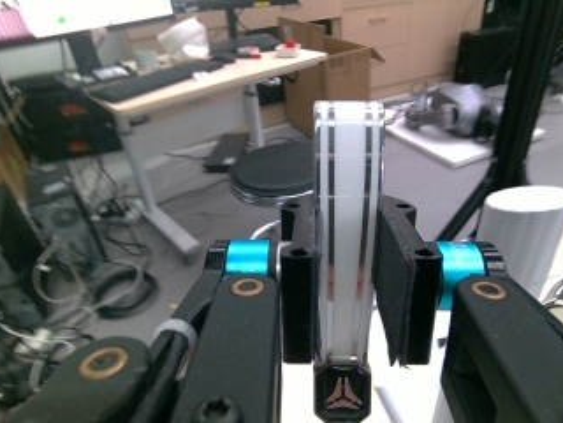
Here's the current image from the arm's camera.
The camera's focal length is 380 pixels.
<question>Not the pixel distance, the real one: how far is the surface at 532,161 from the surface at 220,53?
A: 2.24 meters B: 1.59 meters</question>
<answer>B</answer>
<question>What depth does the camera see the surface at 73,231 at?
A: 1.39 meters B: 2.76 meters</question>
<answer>A</answer>
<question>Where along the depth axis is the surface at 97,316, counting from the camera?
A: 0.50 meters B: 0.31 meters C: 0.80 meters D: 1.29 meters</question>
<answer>D</answer>
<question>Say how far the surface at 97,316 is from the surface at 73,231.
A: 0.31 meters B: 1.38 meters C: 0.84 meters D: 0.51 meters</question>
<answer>A</answer>
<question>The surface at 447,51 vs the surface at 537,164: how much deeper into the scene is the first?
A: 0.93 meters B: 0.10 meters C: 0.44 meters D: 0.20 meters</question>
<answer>A</answer>
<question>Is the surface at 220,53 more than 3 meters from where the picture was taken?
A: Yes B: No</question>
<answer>B</answer>
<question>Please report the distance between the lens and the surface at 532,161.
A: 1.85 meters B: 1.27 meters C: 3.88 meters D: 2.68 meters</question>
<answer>A</answer>
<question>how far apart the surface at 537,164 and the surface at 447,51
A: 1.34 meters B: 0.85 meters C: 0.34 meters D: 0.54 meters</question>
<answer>A</answer>
